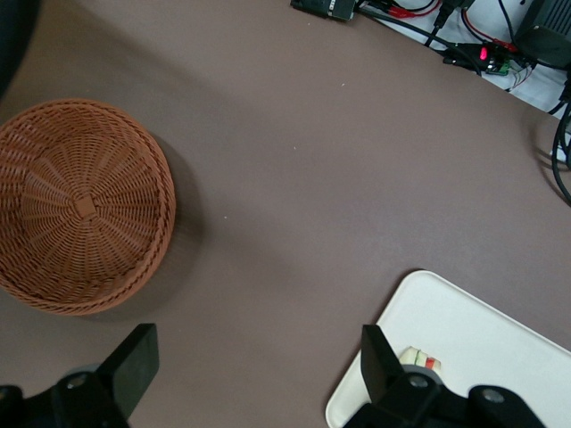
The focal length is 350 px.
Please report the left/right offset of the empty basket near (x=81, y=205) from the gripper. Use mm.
left by 286 mm
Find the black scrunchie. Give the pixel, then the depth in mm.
I'd need a view that shows the black scrunchie, and this one doesn't.
